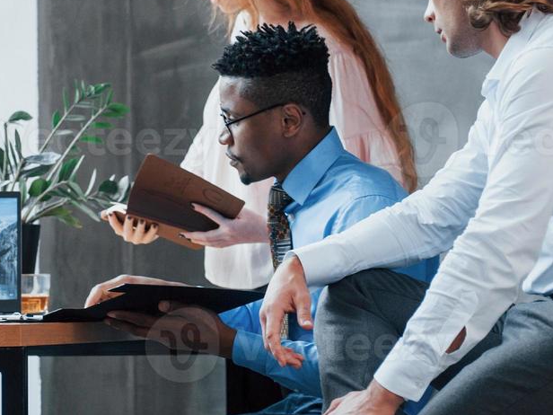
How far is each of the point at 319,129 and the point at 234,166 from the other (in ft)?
0.51

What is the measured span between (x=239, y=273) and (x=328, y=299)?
0.89 m

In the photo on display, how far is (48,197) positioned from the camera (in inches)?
113

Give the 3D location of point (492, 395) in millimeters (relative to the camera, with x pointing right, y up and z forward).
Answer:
(266, -232, 1593)

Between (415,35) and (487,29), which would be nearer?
(487,29)

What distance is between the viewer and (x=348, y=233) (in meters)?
1.83

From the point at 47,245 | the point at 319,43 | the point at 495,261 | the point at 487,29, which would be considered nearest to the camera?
the point at 495,261

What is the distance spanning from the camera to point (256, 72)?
2119 millimetres

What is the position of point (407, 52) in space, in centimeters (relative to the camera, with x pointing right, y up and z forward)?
(38, 45, 371)

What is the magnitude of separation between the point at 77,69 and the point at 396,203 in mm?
1870

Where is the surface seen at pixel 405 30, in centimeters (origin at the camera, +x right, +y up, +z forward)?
(37, 51, 372)

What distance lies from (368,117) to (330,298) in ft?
2.64

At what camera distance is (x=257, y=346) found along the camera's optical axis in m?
1.97

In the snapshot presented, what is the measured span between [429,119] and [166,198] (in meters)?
1.69

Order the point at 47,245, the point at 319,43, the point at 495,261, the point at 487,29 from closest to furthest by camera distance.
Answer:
the point at 495,261
the point at 487,29
the point at 319,43
the point at 47,245

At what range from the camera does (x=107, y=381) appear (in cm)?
372

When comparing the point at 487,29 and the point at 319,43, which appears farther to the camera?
the point at 319,43

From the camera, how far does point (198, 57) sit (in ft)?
12.9

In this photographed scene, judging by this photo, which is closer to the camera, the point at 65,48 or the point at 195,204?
the point at 195,204

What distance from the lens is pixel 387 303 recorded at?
1793 mm

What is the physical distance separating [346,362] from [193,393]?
2.24 meters

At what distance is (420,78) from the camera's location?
12.1ft

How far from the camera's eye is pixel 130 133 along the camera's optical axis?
12.8 ft
